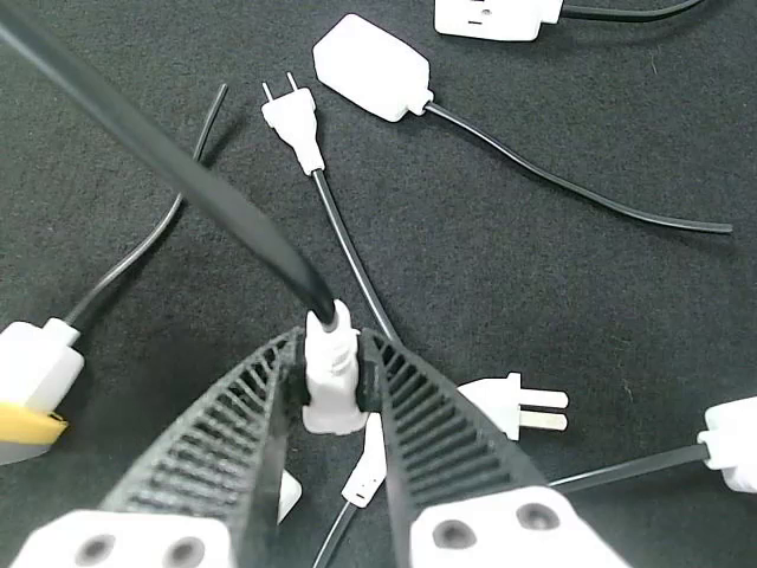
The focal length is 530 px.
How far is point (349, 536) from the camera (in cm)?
18.5
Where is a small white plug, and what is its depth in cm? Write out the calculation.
Location: (290, 113)
Edges: (277, 133), (315, 116)
Size in the image = √((315 − 277)² + (133 − 116)²) = 42 px
True size ≈ 2.0 cm
Depth = focal length × true size ÷ size in the image = 530 × 2.0 ÷ 42 = 25.2 cm
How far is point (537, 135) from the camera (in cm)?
24.1
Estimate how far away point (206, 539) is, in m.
0.072
